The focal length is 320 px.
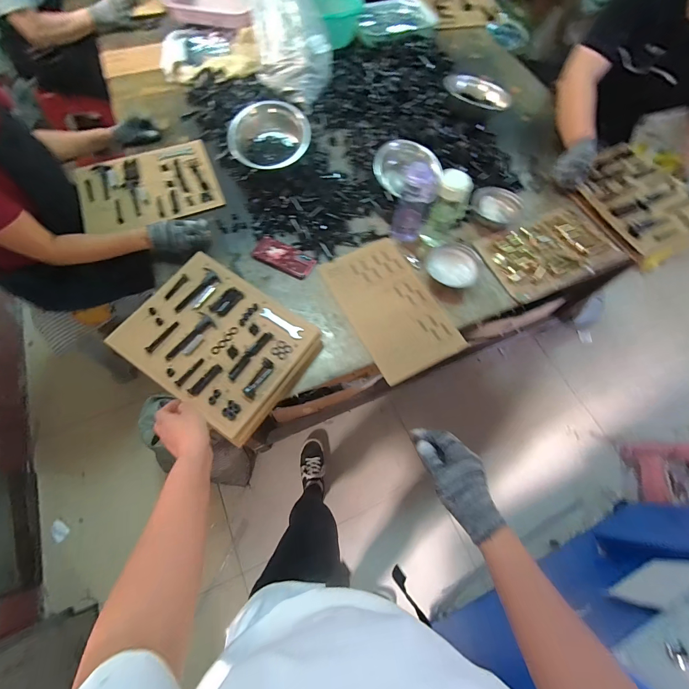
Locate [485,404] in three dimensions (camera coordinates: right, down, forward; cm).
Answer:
(67.2, 28.9, 154.6)

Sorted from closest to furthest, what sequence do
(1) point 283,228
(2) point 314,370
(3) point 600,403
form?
1. (2) point 314,370
2. (1) point 283,228
3. (3) point 600,403

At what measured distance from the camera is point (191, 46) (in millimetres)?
1334

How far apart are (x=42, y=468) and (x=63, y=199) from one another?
3.675ft

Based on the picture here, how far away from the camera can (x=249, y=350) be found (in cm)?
74.8

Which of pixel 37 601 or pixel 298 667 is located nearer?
pixel 298 667

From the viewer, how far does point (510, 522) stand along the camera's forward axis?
1.376 meters

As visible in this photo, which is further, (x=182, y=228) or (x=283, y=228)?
(x=283, y=228)

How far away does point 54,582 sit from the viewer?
47.94 inches

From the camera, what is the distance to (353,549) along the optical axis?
1209 millimetres

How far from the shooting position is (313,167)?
102.8cm

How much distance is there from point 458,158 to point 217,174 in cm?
78.6

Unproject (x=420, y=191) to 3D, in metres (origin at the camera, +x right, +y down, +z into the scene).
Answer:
(0.186, -0.376, 0.794)

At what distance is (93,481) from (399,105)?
1.952 m

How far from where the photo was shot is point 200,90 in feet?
4.089

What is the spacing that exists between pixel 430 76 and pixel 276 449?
157.1 centimetres

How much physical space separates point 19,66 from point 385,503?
2767 millimetres

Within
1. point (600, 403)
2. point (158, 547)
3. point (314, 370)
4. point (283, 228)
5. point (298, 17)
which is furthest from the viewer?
point (600, 403)

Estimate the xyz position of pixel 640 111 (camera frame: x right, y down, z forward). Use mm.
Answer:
(1156, -911, 1263)

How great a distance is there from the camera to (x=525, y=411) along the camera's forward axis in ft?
5.110

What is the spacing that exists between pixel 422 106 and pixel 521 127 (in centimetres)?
40.6

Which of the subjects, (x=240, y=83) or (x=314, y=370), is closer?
(x=314, y=370)

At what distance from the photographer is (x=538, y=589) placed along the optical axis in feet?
1.217
